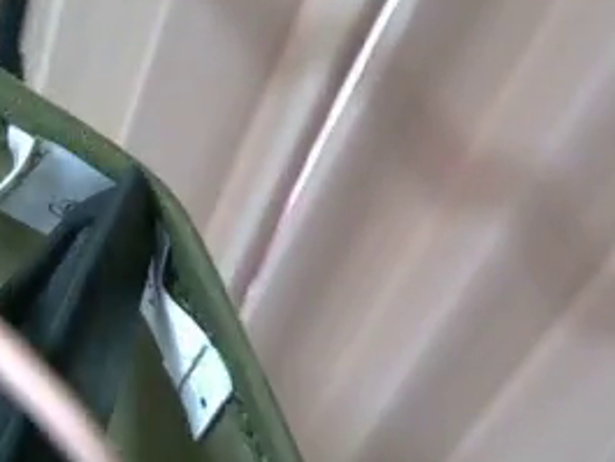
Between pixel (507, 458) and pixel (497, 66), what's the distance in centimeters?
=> 36.3 centimeters
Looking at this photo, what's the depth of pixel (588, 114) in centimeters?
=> 53.0 centimeters
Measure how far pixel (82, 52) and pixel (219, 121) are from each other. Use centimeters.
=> 18.8 centimeters
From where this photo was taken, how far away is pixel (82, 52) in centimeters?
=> 82.3 centimeters
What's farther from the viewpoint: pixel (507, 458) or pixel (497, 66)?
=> pixel (507, 458)
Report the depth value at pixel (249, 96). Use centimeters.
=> 71.2 centimeters
